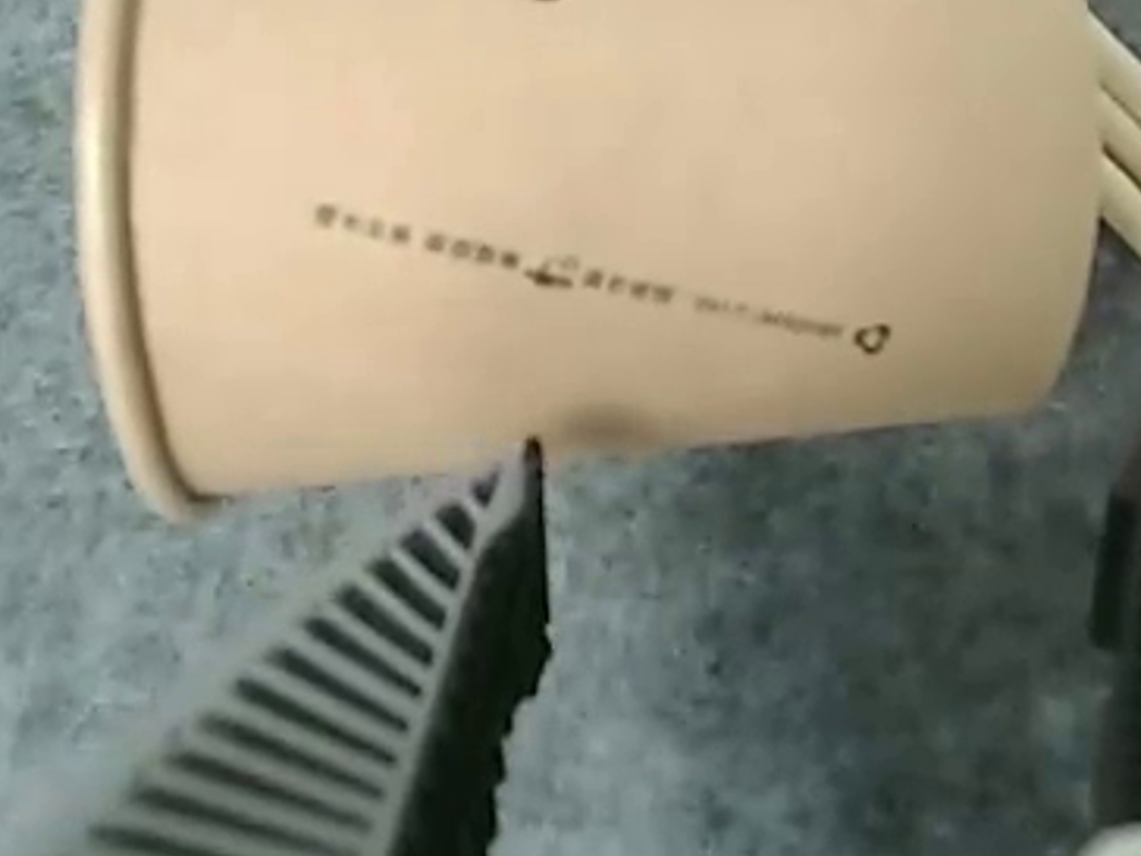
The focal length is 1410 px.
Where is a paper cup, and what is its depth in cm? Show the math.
Pixel: (487, 145)
Opposite edges: (79, 147), (1098, 147)
Size in the image = 1098 − 79 = 1019 px
Physical size ≈ 8.9 cm
Depth = focal length × physical size ÷ size in the image = 1410 × 8.9 ÷ 1019 = 12.3 cm
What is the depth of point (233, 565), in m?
0.173
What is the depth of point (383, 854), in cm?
8.0
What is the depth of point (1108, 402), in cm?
17.3
